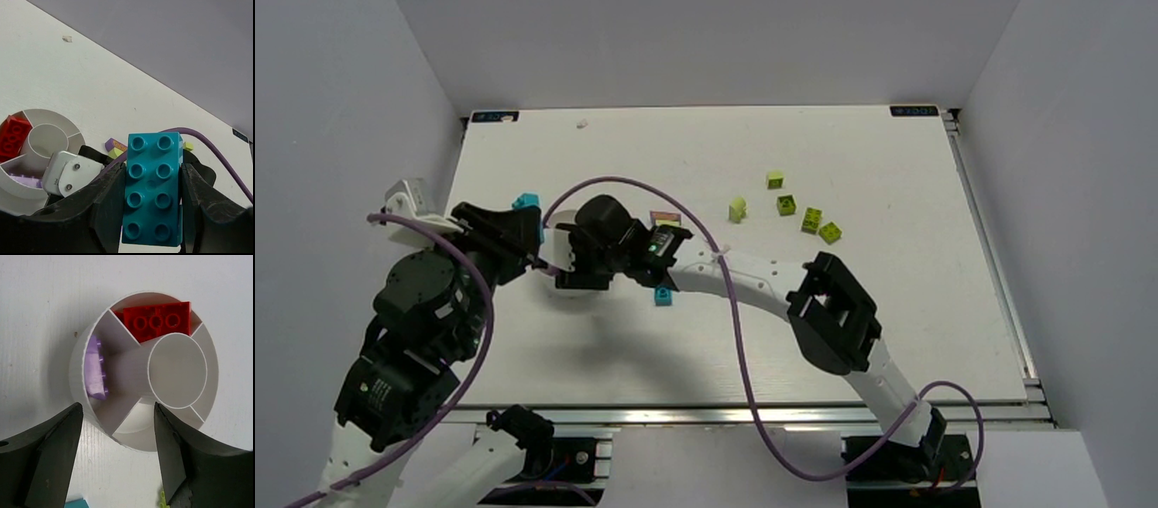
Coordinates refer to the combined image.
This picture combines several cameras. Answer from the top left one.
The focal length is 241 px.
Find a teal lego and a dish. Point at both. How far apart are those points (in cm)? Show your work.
Teal lego: pixel (154, 188), depth ≈ 13.4 cm
Dish: pixel (7, 180), depth ≈ 36.7 cm
Gap in the image plane ≈ 23.8 cm
Depth gap = 36.7 - 13.4 = 23.3 cm
Straight-line distance = √(gap in the image plane² + depth gap²) = √(23.8² + 23.3²) = 33.3 cm
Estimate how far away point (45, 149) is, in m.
0.45
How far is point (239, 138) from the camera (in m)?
1.04
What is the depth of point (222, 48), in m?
0.72
